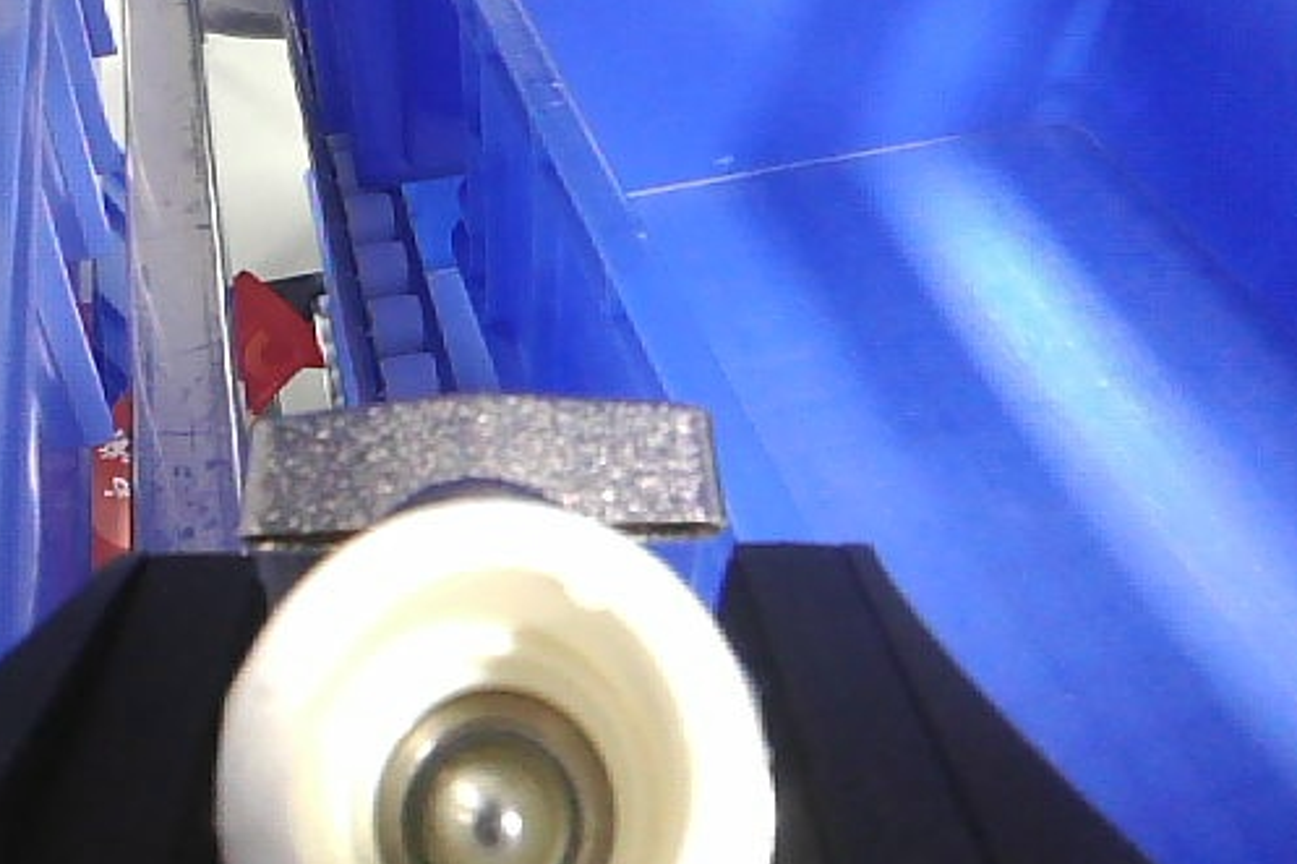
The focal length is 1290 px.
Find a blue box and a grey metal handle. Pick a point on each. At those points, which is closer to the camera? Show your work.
Blue box: pixel (919, 296), depth ≈ 52.6 cm
Grey metal handle: pixel (481, 473), depth ≈ 10.3 cm
Depths: 10.3 < 52.6
Closer: grey metal handle
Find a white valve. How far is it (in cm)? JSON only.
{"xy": [497, 609], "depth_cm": 9.1}
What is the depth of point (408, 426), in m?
0.107
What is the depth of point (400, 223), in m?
0.561
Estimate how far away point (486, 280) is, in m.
0.496
